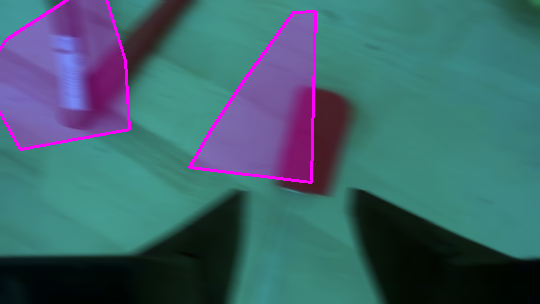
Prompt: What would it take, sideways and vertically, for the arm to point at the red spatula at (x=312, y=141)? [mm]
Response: right 12 millimeters, then up 9 millimeters

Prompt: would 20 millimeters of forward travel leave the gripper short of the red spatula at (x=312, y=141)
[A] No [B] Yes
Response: B

